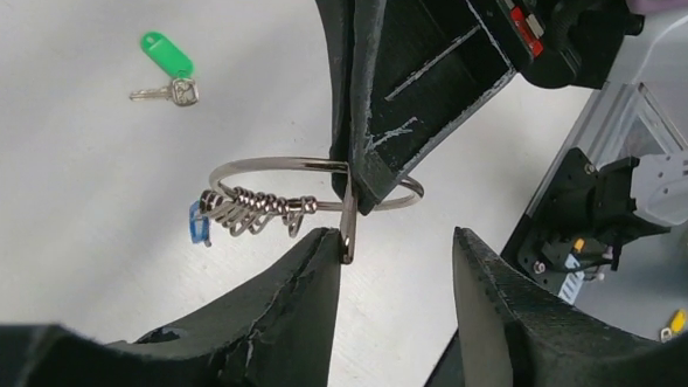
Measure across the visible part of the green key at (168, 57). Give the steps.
Real span ≈ 5.0 cm
Opposite edges: (145, 34), (189, 78)
Span in the image = √((189 - 145)² + (78 - 34)²) = 62 px
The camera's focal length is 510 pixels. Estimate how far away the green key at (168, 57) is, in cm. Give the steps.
Distance = focal length · real span / span in the image = 510 · 5.0 / 62 = 41.1 cm
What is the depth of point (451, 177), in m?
0.572
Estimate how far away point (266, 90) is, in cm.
47.8
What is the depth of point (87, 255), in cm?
38.0
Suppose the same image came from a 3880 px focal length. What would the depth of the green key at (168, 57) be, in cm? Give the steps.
Distance = focal length · real span / span in the image = 3880 · 5.0 / 62 = 312.9 cm
